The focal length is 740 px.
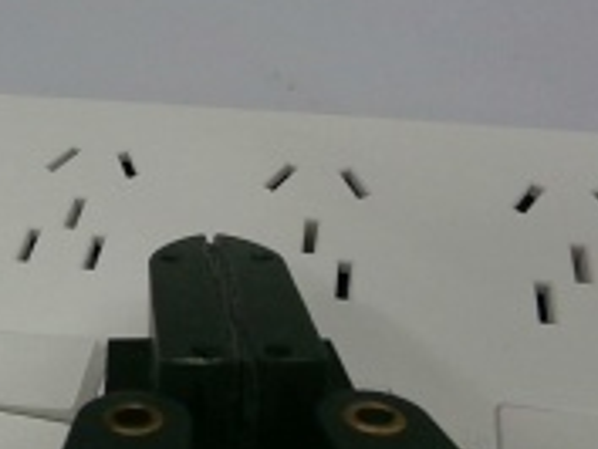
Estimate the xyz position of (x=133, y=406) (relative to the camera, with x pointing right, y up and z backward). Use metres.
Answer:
(-0.016, -0.018, -0.069)

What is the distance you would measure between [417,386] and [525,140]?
0.060 meters

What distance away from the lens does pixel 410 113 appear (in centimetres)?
19.4

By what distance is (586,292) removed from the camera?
0.127 m

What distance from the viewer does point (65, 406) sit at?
106mm

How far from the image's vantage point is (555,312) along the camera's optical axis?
0.125 meters

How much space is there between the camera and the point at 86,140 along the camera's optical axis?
0.148 metres

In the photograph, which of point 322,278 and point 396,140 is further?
point 396,140

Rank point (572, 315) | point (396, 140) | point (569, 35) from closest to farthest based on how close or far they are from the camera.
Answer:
point (572, 315) → point (396, 140) → point (569, 35)

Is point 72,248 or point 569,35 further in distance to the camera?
point 569,35

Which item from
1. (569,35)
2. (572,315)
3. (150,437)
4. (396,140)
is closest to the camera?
(150,437)

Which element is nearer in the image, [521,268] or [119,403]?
[119,403]

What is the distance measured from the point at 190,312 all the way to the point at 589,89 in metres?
0.150

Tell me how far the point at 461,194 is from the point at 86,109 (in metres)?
0.078

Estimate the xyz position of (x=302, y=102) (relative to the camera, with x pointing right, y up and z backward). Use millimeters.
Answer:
(0, 31, -196)

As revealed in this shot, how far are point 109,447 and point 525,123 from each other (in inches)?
6.04

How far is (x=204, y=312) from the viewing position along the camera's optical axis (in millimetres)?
85

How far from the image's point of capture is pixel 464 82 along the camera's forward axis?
0.203 meters

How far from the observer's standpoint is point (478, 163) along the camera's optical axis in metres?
0.147

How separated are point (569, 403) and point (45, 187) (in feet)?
0.316

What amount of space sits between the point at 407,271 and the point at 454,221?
0.049 feet

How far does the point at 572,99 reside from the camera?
0.199m

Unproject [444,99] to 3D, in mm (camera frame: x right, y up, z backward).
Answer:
(35, 31, -198)
